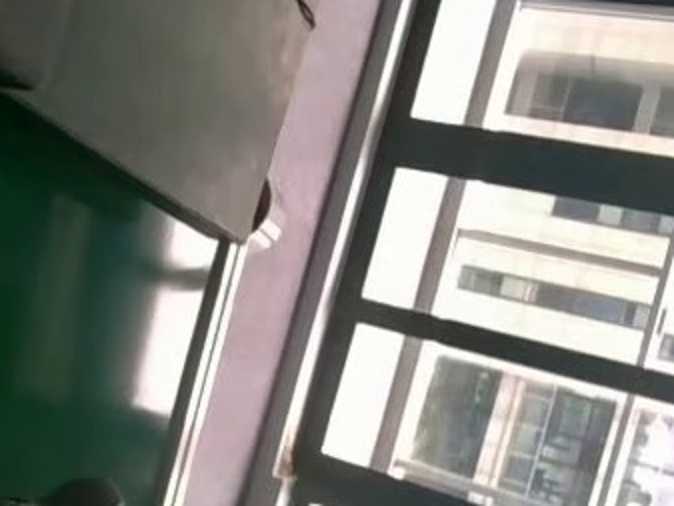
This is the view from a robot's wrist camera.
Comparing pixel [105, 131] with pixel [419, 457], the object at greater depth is pixel [419, 457].
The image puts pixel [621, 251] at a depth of 248 cm.
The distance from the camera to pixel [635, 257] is 247 cm.
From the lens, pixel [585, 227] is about 253 cm away.
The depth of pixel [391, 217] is 268 cm.
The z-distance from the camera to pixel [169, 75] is 53 cm.
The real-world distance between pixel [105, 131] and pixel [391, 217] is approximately 221 cm.
